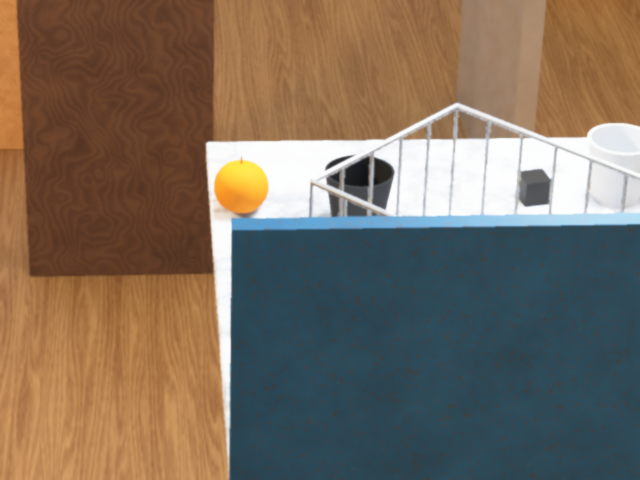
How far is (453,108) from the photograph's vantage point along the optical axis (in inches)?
92.32

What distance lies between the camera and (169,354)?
3927 mm

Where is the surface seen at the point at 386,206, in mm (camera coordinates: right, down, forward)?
(80, -40, 2487)

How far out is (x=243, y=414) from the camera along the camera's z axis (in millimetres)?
1787

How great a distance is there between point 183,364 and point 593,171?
4.904ft

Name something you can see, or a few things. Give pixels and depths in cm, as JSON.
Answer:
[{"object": "cup", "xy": [620, 153], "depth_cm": 252.5}]

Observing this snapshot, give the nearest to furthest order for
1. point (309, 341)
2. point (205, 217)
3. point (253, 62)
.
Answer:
point (309, 341)
point (205, 217)
point (253, 62)

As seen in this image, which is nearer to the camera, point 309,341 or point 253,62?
point 309,341

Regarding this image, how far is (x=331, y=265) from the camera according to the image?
1719mm

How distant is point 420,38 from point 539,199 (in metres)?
2.686

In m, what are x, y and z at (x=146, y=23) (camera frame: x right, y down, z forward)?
(-0.328, -0.409, 3.899)

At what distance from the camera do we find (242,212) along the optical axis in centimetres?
252.5

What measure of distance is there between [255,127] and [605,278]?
305.4 cm

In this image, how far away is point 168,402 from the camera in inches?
149.13

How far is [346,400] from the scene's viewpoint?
5.869 ft

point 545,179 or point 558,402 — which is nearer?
point 558,402

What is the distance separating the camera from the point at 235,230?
1695 millimetres

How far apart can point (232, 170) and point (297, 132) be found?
7.363 feet
